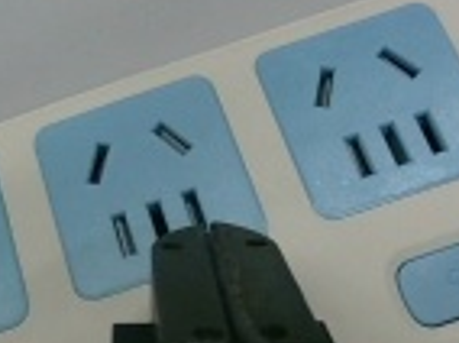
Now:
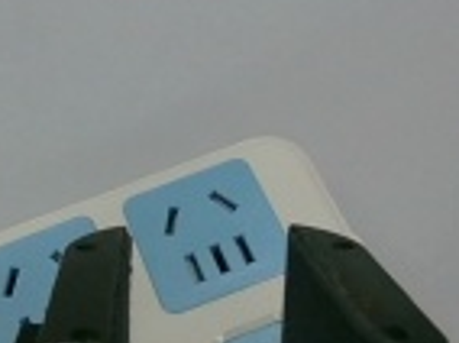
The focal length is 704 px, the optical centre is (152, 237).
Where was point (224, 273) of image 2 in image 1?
[402, 165]
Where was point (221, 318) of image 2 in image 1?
[398, 229]
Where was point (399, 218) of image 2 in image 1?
out of view
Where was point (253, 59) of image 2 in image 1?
out of view
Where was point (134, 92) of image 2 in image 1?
out of view
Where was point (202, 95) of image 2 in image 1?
out of view
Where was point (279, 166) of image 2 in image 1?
out of view
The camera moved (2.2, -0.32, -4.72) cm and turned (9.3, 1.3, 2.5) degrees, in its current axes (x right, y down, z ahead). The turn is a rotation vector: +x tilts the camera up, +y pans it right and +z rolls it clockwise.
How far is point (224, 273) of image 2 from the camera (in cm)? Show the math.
Match in image 1: (402, 165)
Lens distortion: small
With the camera's turn undone = (402, 165) rotated by (-9.3, -1.3, -2.5) degrees = (382, 269)
Disparity in x = 382 - 224 = 158 px
Pixels from centre = 382 - 152 = 230 px
Depth = (focal length × move right - pixels from centre × move ahead) / disparity = (704 × 2.2 - 230 × (-4.72)) / 158 = (1548.8 - (-1085.6)) / 158 = 2634.4 / 158 = 16.7 cm
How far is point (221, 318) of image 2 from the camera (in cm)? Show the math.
Match in image 1: (398, 229)
Lens distortion: small
With the camera's turn undone = (398, 229) rotated by (-9.3, -1.3, -2.5) degrees = (384, 333)
Disparity in x = 384 - 221 = 163 px
Pixels from centre = 384 - 152 = 232 px
Depth = (focal length × move right - pixels from centre × move ahead) / disparity = (704 × 2.2 - 232 × (-4.72)) / 163 = (1548.8 - (-1095.04)) / 163 = 2643.84 / 163 = 16.2 cm
